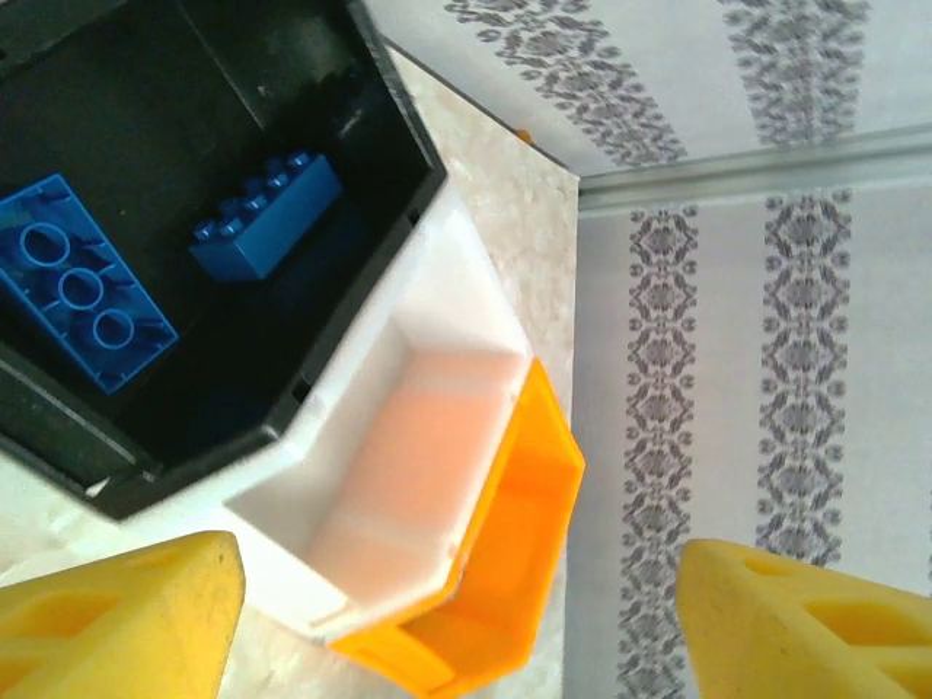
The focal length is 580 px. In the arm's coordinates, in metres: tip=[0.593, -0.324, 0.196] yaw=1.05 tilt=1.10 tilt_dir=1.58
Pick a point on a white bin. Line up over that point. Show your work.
White bin: at (423, 452)
Where the gripper would land: (48, 473)
Gap right in the image ≈ 0.173 m
Gap up in the image ≈ -0.015 m, after correcting for the viewing angle (in raw pixels, the point is above the landing spot)
Image right, in the arm's axes = (cos(yaw), sin(yaw)) = (cos(1.05), sin(1.05)) = (0.498, 0.867)
Image up, in the arm's axes = (-sin(yaw), cos(yaw)) = (-0.867, 0.498)
Move = gap right * image right + gap up * image up = 0.173 * (0.498, 0.867) + (-0.015) * (-0.867, 0.498) = (0.099, 0.143) m
Goal = tip + move = (0.593, -0.324) + (0.099, 0.143) = (0.692, -0.181) m
Distance to move = sqrt(0.099^2 + 0.143^2) = 0.174 m
Already lined up (within 0.02 m)? 0.174 >= 0.02, so no
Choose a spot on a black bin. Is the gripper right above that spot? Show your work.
Black bin: at (262, 88)
Where the gripper would land: (48, 473)
Gap right in the image ≈ 0.082 m
Gap up in the image ≈ 0.150 m
Image right, in the arm's axes = (cos(yaw), sin(yaw)) = (cos(1.05), sin(1.05)) = (0.498, 0.867)
Image up, in the arm's axes = (-sin(yaw), cos(yaw)) = (-0.867, 0.498)
Move = gap right * image right + gap up * image up = 0.082 * (0.498, 0.867) + 0.150 * (-0.867, 0.498) = (-0.089, 0.146) m
Goal = tip + move = (0.593, -0.324) + (-0.089, 0.146) = (0.504, -0.178) m
Distance to move = sqrt((-0.089)^2 + 0.146^2) = 0.171 m
Lined up (within 0.02 m)? 0.171 >= 0.02, so no
